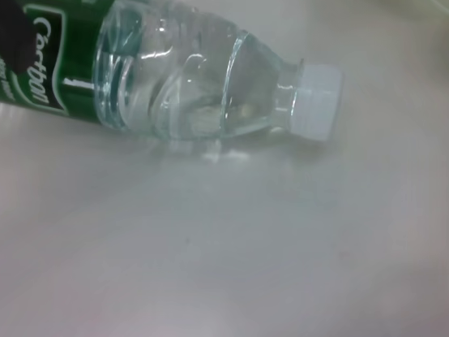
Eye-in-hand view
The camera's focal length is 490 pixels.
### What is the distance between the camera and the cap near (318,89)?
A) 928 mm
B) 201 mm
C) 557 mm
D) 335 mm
B

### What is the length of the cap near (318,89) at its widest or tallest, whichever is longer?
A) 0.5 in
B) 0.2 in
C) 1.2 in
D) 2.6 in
C

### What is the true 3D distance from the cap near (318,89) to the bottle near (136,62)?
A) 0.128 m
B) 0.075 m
B

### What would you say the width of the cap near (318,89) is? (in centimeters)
1.7 cm

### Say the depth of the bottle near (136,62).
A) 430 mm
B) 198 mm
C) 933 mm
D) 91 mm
B

